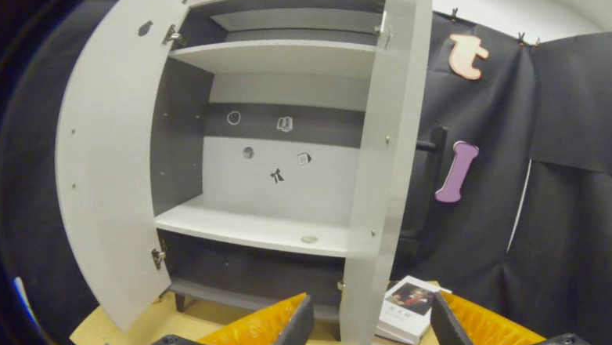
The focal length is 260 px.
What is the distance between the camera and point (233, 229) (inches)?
Roughly 21.7 in
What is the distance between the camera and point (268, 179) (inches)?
Roughly 29.5 in
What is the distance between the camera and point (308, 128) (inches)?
Roughly 28.1 in
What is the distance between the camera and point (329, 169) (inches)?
Roughly 28.5 in
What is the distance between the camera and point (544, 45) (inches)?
Roughly 25.0 in
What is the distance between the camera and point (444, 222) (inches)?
Roughly 37.2 in
